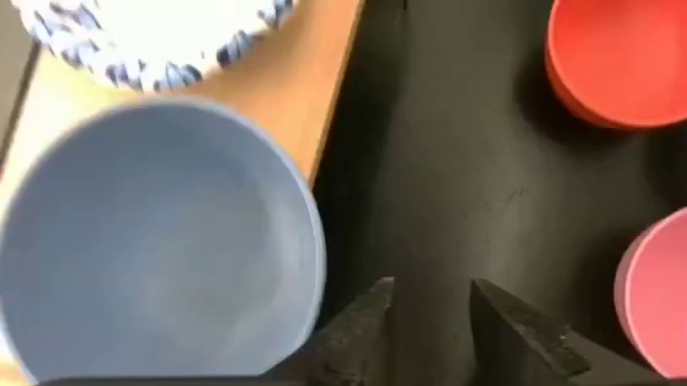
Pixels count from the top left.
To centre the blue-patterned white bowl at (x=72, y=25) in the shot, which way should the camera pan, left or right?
Left.

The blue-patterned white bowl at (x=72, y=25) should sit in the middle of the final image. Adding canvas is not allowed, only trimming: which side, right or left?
Right.

